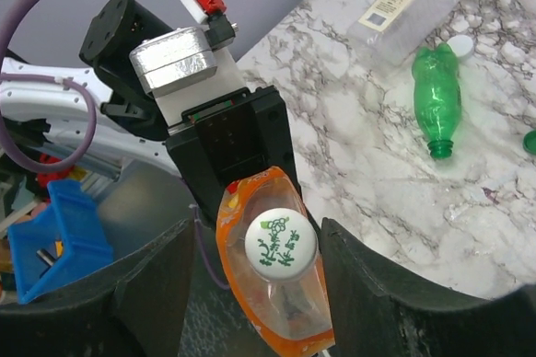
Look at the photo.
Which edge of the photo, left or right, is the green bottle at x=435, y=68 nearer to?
Right

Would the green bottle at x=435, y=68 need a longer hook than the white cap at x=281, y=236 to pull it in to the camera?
Yes

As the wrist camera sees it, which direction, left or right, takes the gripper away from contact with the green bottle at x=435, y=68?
Left

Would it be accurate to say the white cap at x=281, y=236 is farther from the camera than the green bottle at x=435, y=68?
No

